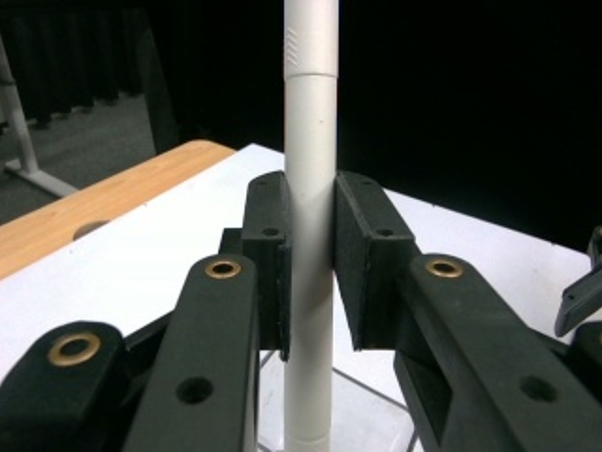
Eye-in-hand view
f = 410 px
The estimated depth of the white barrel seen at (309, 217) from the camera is 0.097 m.
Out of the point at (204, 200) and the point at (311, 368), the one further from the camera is the point at (204, 200).
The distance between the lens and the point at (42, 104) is 2.062 m.
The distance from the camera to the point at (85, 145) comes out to 1.957 m.
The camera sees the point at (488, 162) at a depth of 0.624 m.
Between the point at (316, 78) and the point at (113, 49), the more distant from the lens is the point at (113, 49).
